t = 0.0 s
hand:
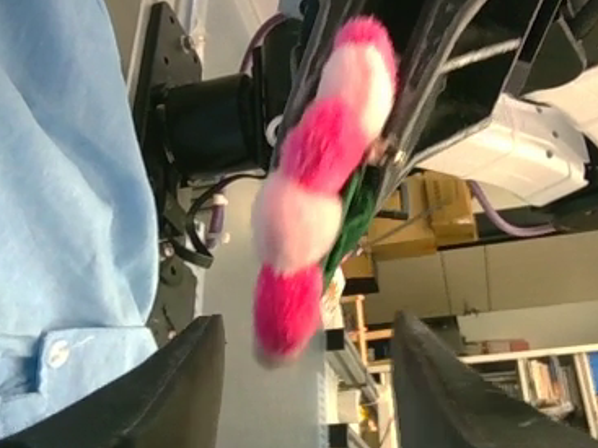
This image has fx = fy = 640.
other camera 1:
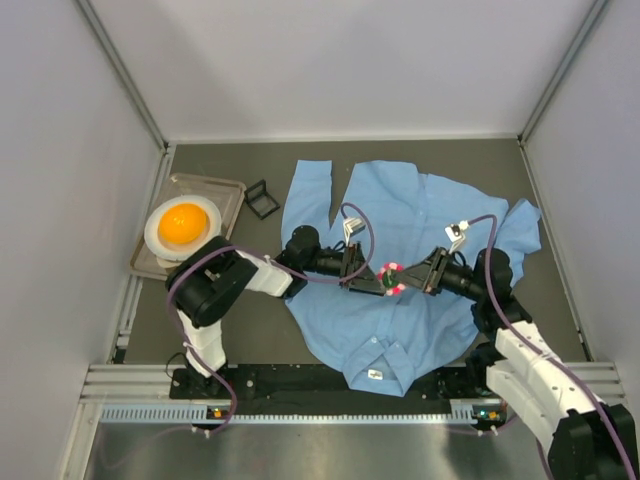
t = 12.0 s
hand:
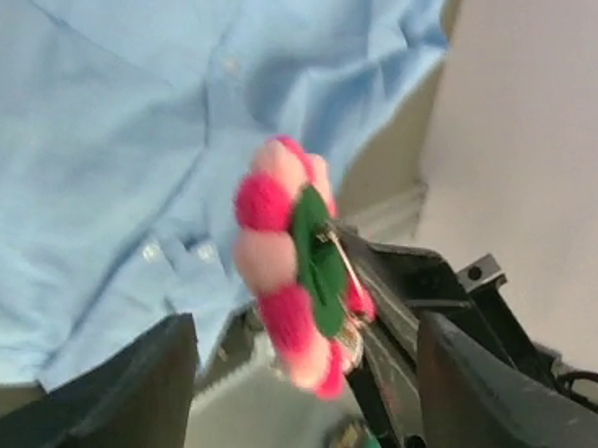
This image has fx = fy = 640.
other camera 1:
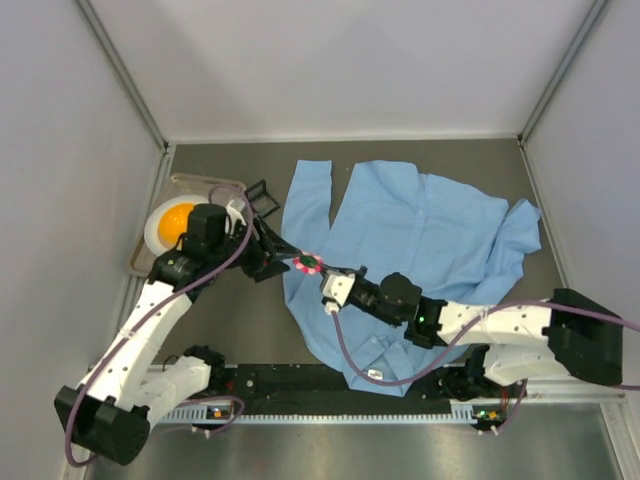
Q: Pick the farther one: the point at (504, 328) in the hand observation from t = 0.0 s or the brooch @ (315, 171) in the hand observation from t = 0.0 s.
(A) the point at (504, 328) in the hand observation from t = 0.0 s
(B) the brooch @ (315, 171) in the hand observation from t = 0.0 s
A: A
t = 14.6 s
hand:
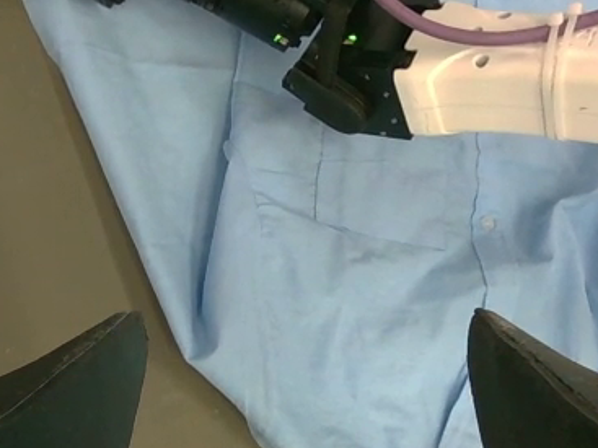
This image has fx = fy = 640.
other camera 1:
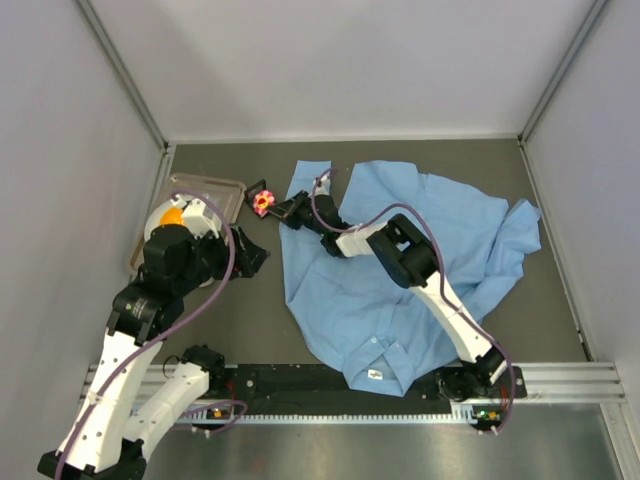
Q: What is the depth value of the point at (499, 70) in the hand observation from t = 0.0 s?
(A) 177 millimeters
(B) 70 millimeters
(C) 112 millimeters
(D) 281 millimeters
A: A
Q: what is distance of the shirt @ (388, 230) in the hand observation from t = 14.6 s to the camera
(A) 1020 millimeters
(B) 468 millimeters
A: B
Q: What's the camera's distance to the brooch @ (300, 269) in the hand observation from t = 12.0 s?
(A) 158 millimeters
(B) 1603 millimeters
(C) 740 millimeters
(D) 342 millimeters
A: A
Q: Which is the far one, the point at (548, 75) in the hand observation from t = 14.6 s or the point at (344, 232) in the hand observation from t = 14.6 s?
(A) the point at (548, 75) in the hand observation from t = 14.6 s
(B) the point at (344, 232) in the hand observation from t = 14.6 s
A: B
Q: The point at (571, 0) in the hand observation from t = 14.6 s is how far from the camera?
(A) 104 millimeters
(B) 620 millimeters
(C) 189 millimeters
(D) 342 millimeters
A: B
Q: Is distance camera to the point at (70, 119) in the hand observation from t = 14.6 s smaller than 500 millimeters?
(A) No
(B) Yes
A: B
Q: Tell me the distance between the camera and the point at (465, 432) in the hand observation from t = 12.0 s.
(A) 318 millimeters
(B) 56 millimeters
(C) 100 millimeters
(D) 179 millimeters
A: C
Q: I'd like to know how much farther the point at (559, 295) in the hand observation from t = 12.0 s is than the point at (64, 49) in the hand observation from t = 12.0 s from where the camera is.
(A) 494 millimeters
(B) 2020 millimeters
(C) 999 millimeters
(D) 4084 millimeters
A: A
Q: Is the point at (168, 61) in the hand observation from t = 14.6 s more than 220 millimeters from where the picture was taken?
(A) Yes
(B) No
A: A
